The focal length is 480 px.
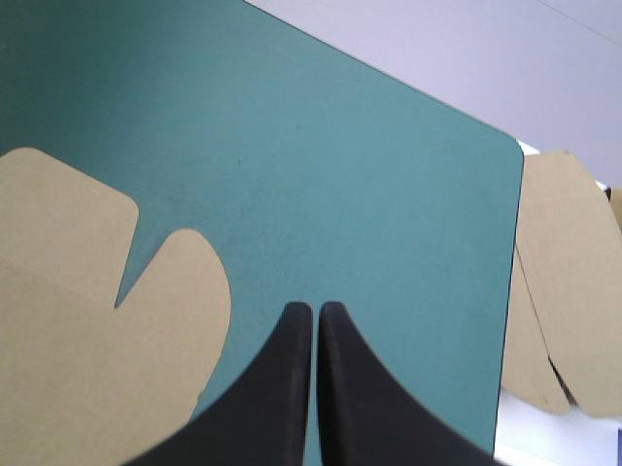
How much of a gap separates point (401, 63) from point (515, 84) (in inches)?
7.63

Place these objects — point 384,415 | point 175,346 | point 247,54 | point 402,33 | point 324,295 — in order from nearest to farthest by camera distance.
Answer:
point 384,415, point 175,346, point 324,295, point 247,54, point 402,33

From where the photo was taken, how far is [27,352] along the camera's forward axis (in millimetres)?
387

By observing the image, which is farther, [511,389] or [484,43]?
[484,43]

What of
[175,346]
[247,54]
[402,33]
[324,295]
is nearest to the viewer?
[175,346]

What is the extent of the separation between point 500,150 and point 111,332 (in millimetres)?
526

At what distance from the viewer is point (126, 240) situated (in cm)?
44.4

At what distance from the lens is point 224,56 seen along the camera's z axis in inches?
21.81

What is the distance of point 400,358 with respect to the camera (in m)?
0.50

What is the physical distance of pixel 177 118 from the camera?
505 millimetres

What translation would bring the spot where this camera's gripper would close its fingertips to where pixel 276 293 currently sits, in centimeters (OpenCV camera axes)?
(-3.4, 5.0, 35.3)

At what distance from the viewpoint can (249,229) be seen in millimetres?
489

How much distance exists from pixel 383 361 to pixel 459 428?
102mm

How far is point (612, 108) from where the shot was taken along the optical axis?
0.78 meters

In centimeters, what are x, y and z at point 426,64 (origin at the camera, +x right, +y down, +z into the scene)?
(16.2, -20.3, 67.1)

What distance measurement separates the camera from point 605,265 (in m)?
0.65

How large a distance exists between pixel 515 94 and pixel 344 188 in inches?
13.55

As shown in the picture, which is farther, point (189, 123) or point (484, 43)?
point (484, 43)

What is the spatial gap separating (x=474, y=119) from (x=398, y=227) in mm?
216

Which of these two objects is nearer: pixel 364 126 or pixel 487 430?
pixel 487 430

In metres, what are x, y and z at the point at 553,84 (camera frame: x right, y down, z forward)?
(0.377, -0.195, 0.750)

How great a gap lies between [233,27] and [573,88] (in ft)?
1.77

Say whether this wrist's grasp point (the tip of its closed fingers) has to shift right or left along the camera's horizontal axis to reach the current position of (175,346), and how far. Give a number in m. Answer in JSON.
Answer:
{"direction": "left", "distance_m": 0.120}

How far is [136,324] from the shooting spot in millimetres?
421

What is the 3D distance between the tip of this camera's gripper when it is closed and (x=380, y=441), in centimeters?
5.8

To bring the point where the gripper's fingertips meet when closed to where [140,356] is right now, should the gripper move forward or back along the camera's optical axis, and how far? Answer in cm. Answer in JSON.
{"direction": "forward", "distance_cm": 29.1}

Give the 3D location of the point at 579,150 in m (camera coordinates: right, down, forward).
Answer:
(0.398, -0.088, 0.715)
